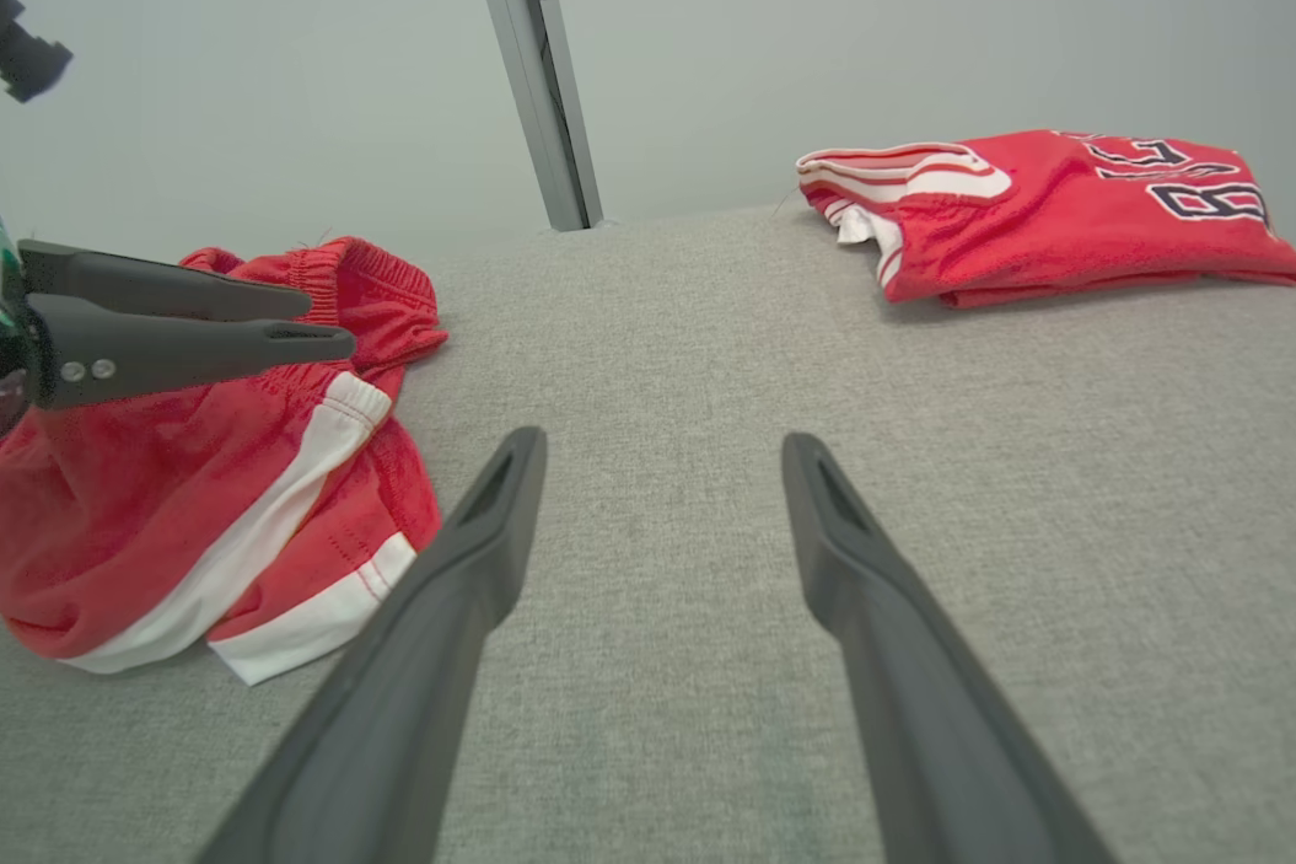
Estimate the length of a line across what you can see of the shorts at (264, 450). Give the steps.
Real span: about 19.8 cm
Opposite edges: (45, 657), (434, 291)
Span in the image = sqrt((434 - 45)^2 + (657 - 291)^2) = 534 px
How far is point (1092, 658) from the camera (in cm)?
15.7
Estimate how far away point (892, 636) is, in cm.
7.3
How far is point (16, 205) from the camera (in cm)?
67.7
